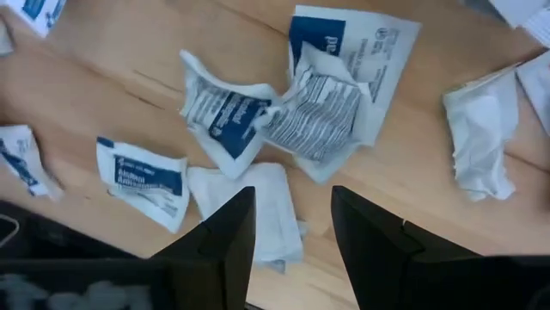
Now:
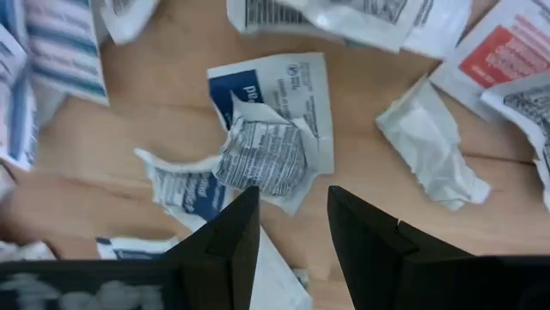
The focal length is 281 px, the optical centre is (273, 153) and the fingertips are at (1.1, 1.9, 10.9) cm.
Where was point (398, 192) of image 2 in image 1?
[428, 173]
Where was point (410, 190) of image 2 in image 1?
[440, 173]
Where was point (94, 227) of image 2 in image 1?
[97, 125]
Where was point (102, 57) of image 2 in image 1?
out of view
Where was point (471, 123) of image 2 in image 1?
[529, 125]
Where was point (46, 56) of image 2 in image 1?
out of view
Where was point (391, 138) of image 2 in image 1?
[450, 117]
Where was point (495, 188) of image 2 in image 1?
[518, 190]
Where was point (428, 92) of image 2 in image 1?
[508, 82]
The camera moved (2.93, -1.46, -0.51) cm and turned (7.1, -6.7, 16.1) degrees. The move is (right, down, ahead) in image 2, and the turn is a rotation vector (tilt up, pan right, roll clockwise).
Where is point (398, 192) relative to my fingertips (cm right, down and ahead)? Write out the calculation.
Match in image 1: (428, 173)
Lens distortion: small
Without the rotation = (428, 173) rotated by (-7.1, 6.7, -16.1) degrees = (479, 158)
Disparity in x = 479 - 398 = 81 px
Pixels from centre = 479 - 273 = 206 px
Depth = (focal length * move right - pixels from centre * move ahead) / disparity = (281 * 2.93 - 206 * (-0.51)) / 81 = (823.33 - (-105.06)) / 81 = 928.39 / 81 = 11.5 cm
Right of the camera = (x - centre x) * depth / focal length = (398 - 273) * 11.5 / 281 = 5.1 cm
Down from the camera = (y - centre y) * depth / focal length = (192 - 153) * 11.5 / 281 = 1.6 cm
From the fingertips = (right, down, depth) - fingertips = (5.1, 1.6, 11.5) - (1.1, 1.9, 10.9) = (4.0, -0.3, 0.6) cm
If I closed now, would that point be between the fingertips? maybe
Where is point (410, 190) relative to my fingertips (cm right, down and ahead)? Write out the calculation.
Match in image 1: (440, 173)
Lens distortion: small
Without the rotation = (440, 173) rotated by (-7.1, 6.7, -16.1) degrees = (493, 155)
Disparity in x = 493 - 410 = 83 px
Pixels from centre = 493 - 273 = 220 px
Depth = (focal length * move right - pixels from centre * move ahead) / disparity = (281 * 2.93 - 220 * (-0.51)) / 83 = (823.33 - (-112.2)) / 83 = 935.53 / 83 = 11.3 cm
Right of the camera = (x - centre x) * depth / focal length = (410 - 273) * 11.3 / 281 = 5.5 cm
Down from the camera = (y - centre y) * depth / focal length = (190 - 153) * 11.3 / 281 = 1.5 cm
From the fingertips = (right, down, depth) - fingertips = (5.5, 1.5, 11.3) - (1.1, 1.9, 10.9) = (4.4, -0.4, 0.4) cm
If I closed now, would that point be between the fingertips? maybe
